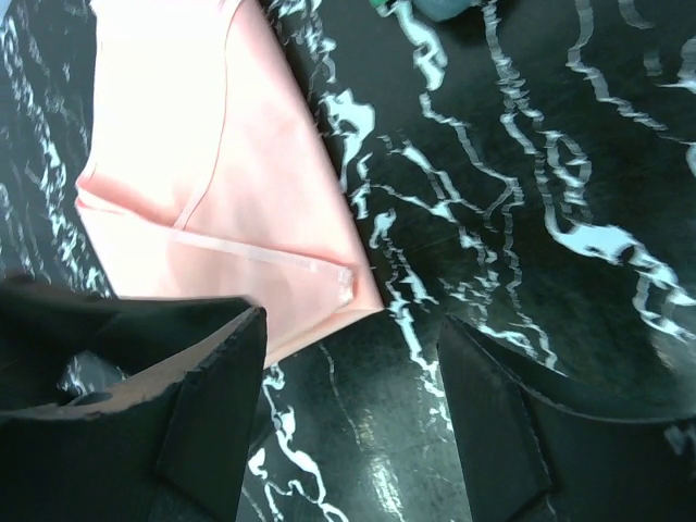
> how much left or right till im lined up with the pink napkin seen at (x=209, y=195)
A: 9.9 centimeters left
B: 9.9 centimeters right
A
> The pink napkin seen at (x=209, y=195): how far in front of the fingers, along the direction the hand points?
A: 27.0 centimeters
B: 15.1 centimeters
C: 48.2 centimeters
B
